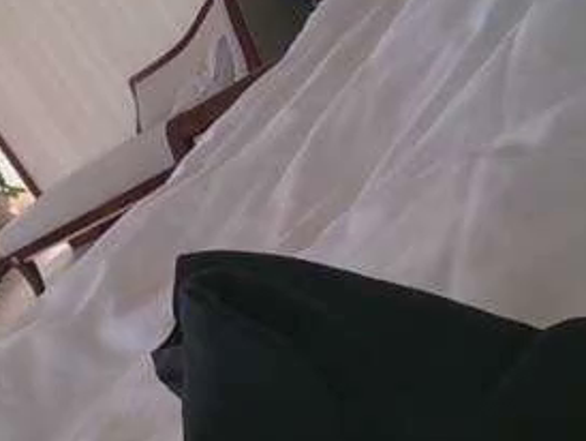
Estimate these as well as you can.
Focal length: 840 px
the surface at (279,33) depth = 328.7 cm
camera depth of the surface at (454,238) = 38.4 cm
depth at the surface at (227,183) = 79.5 cm
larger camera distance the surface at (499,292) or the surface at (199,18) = The surface at (199,18)
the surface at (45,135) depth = 440.9 cm
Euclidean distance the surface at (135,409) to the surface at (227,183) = 36.4 cm
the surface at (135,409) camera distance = 46.1 cm
